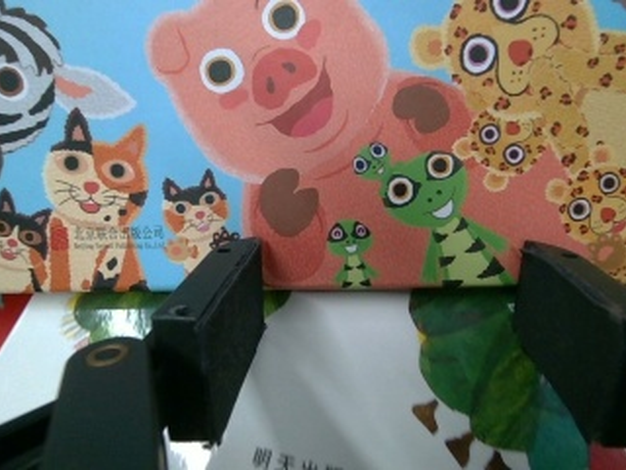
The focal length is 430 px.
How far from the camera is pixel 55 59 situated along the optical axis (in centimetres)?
8.7

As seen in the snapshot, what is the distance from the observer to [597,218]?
81mm

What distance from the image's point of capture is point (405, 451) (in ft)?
0.297

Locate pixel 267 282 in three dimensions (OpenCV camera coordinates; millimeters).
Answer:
(-10, 10, 91)

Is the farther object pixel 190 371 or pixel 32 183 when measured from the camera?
pixel 32 183

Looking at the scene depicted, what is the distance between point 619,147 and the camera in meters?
0.079

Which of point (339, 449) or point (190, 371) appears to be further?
point (339, 449)

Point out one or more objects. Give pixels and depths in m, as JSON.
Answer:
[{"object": "white book", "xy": [355, 390], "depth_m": 0.097}]

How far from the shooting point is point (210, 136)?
0.087 metres

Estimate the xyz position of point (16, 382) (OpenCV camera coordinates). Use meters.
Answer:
(-0.074, 0.037, 0.113)

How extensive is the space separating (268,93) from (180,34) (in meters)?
0.020

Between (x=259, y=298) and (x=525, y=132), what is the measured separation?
6.2 centimetres

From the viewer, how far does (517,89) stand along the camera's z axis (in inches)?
3.10

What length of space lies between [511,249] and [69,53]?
0.096 meters

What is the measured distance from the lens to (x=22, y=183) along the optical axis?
0.093 m

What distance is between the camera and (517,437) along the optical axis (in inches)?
3.53

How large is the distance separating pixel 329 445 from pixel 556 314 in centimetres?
5.5

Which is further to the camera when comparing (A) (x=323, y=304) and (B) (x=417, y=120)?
(A) (x=323, y=304)
